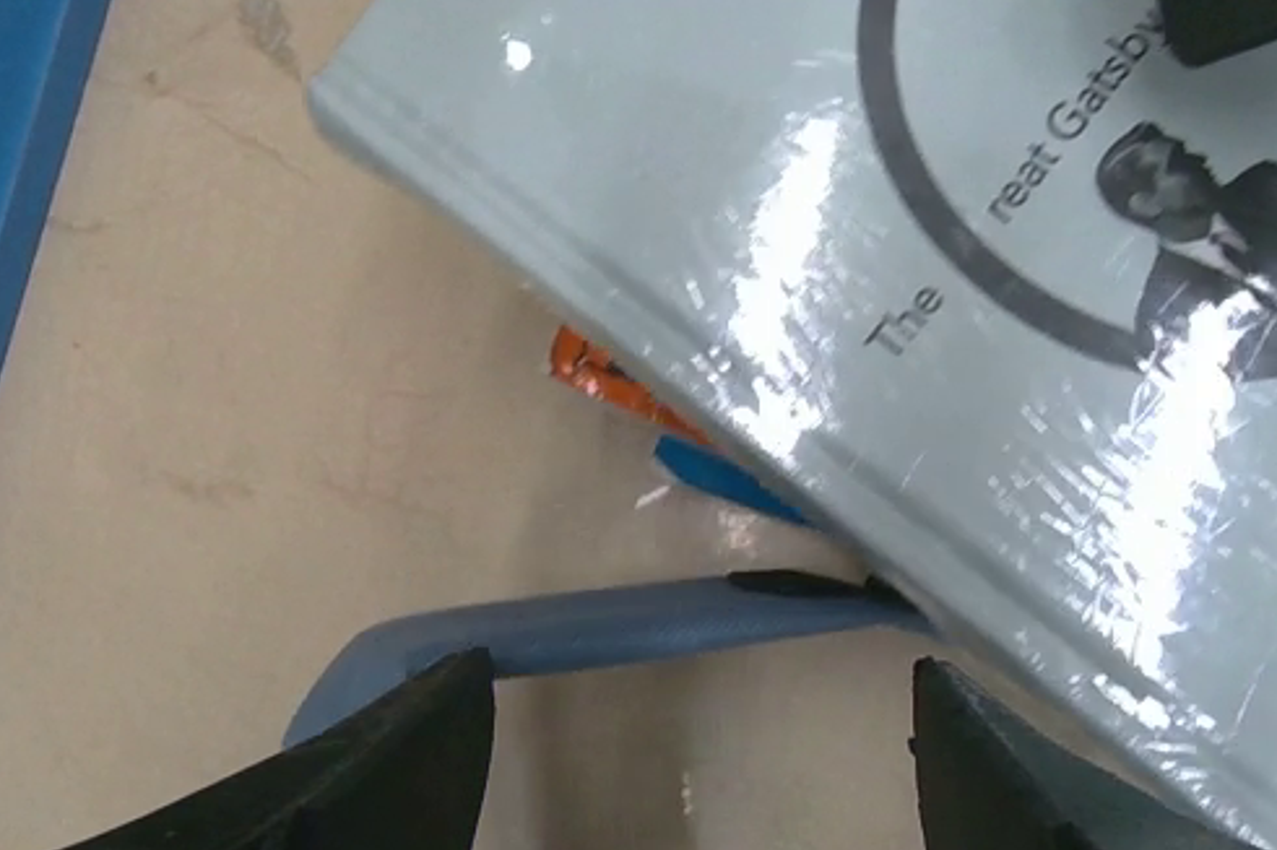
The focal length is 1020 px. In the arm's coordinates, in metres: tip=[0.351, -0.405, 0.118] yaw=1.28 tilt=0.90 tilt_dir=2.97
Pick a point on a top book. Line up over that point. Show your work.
Top book: pixel (1158, 357)
Where the gripper would land: (729, 663)
Offset right in the image ≈ 0.067 m
Offset up in the image ≈ 0.048 m
Image right, in the arm's axes = (cos(yaw), sin(yaw)) = (cos(1.28), sin(1.28)) = (0.287, 0.958)
Image up, in the arm's axes = (-sin(yaw), cos(yaw)) = (-0.958, 0.287)
Move = offset right × image right + offset up × image up = 0.067 × (0.287, 0.958) + 0.048 × (-0.958, 0.287) = (-0.027, 0.078) m
Goal = tip + move = (0.351, -0.405) + (-0.027, 0.078) = (0.324, -0.327) m
Length of the move = √((-0.027)² + 0.078²) = 0.083 m
Already lined up (within 0.02 m)? 0.083 ≥ 0.02, so no
